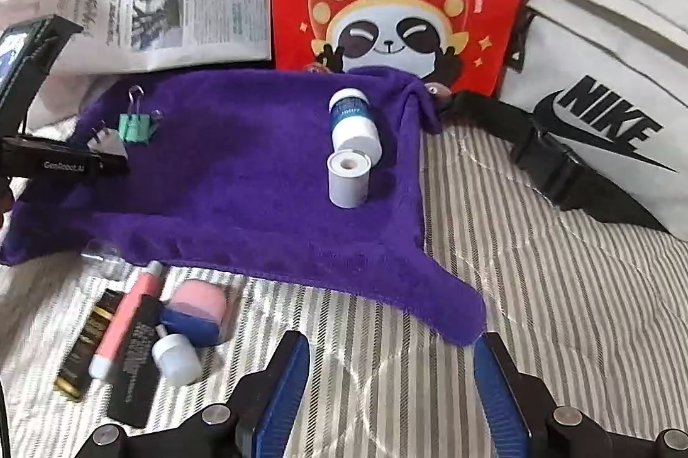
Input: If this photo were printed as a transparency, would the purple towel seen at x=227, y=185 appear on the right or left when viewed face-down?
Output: Right.
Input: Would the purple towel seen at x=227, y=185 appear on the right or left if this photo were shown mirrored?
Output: Right.
